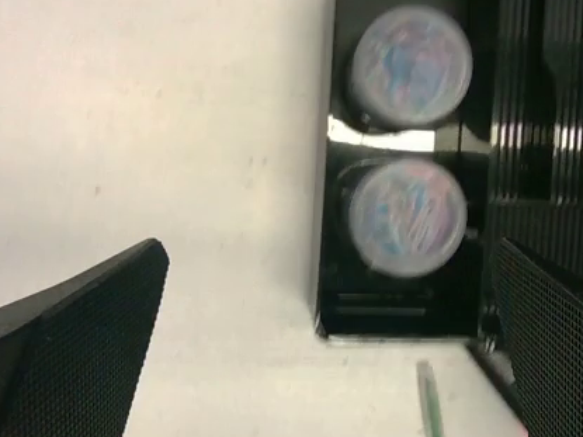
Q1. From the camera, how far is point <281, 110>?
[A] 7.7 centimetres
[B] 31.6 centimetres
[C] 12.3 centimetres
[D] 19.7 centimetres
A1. B

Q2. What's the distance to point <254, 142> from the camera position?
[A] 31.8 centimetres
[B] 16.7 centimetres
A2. A

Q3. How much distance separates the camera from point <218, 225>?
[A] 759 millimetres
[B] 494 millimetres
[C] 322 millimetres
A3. C

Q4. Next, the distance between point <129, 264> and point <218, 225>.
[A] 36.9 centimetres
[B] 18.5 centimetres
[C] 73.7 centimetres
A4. B

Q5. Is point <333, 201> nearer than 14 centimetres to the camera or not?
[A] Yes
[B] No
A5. B

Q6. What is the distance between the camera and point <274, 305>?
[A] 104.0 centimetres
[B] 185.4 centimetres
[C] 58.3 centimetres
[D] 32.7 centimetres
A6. D

